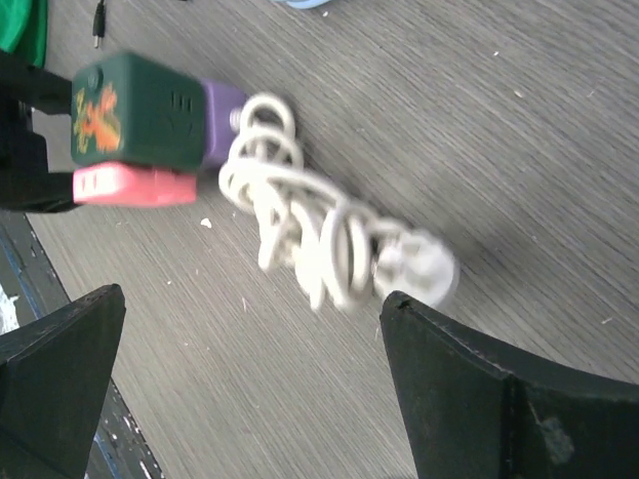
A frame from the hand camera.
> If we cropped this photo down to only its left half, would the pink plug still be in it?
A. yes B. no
A
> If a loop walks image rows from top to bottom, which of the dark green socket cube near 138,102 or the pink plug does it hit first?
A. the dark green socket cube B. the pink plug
A
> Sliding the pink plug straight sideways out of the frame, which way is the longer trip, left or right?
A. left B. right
B
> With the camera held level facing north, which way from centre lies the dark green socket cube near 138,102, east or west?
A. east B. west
B
